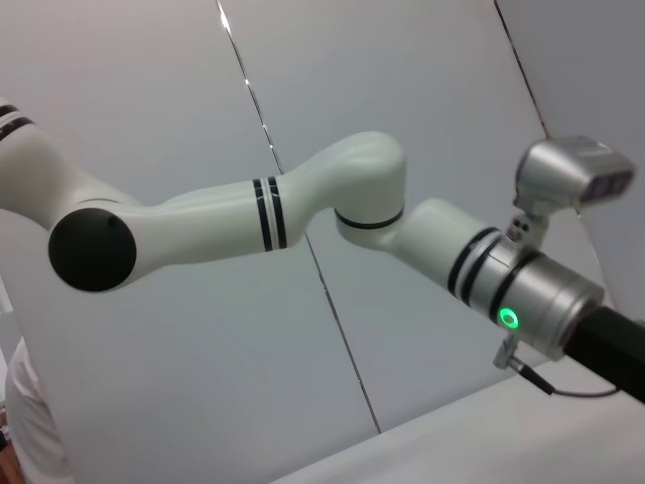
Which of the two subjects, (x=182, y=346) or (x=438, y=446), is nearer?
(x=438, y=446)

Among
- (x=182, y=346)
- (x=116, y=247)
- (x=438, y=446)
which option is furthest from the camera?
(x=182, y=346)

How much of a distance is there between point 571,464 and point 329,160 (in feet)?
1.137

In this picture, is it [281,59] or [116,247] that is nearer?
[116,247]

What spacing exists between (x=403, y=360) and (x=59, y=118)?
57.3cm

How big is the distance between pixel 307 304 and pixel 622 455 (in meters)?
0.441

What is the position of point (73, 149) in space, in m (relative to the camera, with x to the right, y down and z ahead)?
(-0.339, -0.124, 0.816)

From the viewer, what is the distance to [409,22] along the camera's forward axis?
0.907 meters

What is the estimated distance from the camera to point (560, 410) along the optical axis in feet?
2.267

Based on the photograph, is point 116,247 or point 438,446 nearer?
point 116,247

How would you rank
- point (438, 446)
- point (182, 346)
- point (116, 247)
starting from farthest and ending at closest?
1. point (182, 346)
2. point (438, 446)
3. point (116, 247)

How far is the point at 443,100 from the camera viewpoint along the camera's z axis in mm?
907

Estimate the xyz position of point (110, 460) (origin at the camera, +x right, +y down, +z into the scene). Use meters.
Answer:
(-0.282, 0.280, 0.796)

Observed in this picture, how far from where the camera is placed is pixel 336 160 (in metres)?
0.477

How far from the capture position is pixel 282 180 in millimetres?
490

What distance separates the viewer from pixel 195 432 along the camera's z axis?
2.672 ft

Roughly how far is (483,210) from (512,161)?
8.7 centimetres

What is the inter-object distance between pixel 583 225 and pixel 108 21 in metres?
0.740

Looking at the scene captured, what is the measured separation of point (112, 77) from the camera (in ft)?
2.727

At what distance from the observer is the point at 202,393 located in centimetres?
82.1

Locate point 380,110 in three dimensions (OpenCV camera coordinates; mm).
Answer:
(75, -194, 891)

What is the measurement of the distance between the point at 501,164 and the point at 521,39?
0.183 metres

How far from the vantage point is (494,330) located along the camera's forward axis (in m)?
0.896
